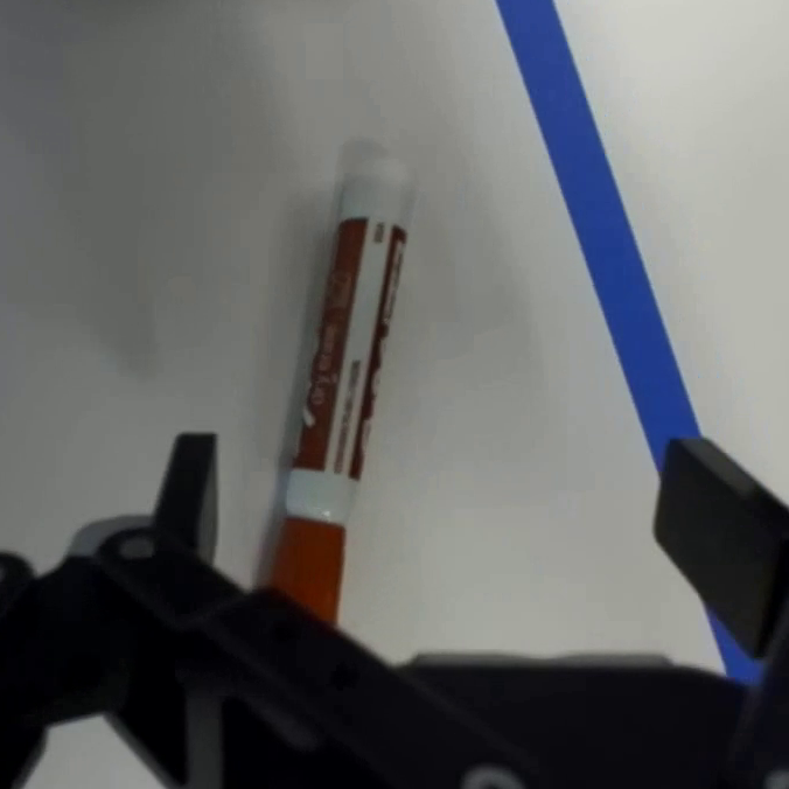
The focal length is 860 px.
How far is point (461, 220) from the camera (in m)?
0.246
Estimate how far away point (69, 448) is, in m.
0.190
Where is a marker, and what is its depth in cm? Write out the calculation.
Position in the image: (354, 347)
Opposite edges: (310, 377), (376, 389)
Span in pixels = sqrt((376 - 310)^2 + (389 - 377)^2) = 67 px
Actual span: about 1.7 cm
Depth = focal length * actual span / span in pixels = 860 * 1.7 / 67 = 21.8 cm
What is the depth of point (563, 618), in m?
0.245
